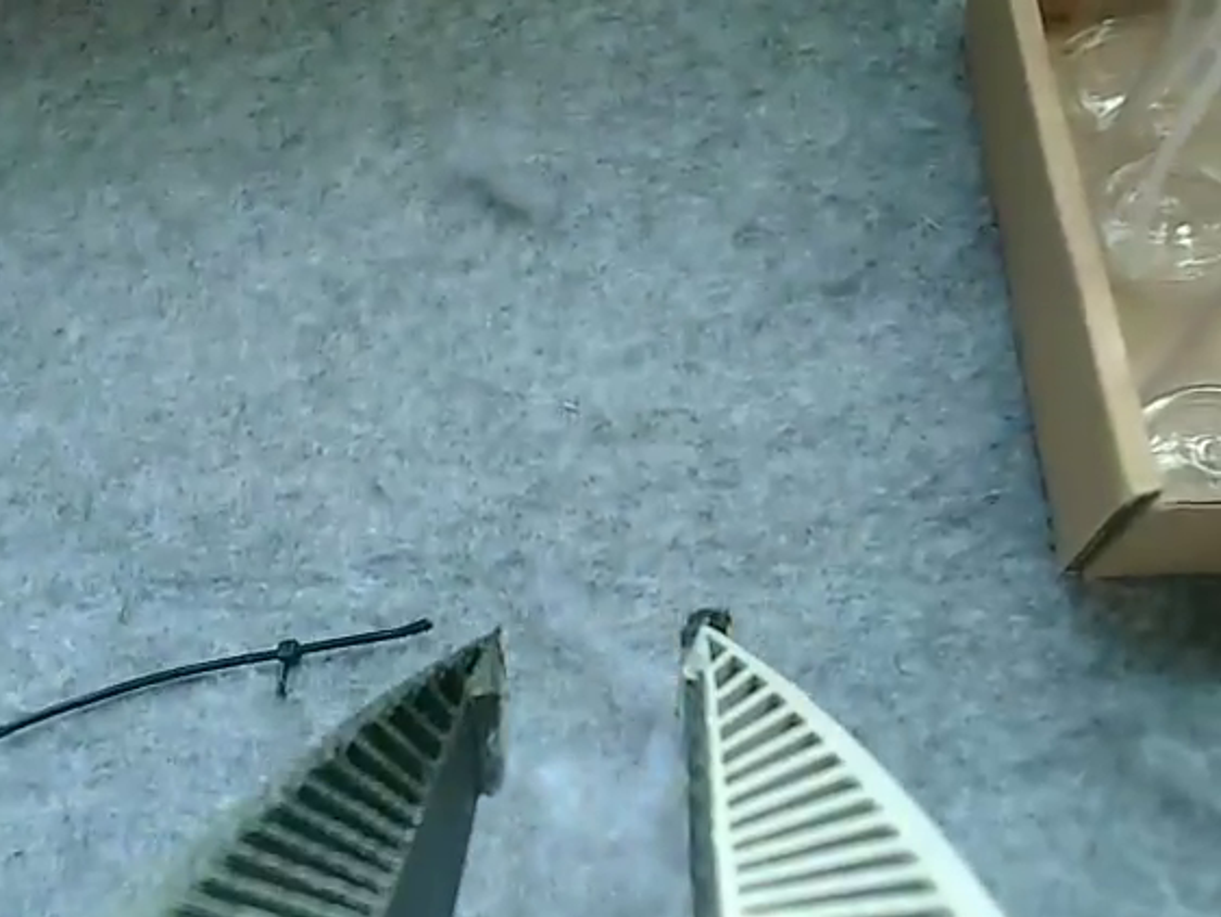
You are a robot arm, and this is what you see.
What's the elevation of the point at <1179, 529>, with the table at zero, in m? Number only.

0.028

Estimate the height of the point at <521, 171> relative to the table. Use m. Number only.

0.000

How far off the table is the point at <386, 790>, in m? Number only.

0.103

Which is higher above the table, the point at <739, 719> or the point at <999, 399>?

point at <739, 719>

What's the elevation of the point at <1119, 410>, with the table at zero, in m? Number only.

0.042

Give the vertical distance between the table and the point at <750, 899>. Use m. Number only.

0.111

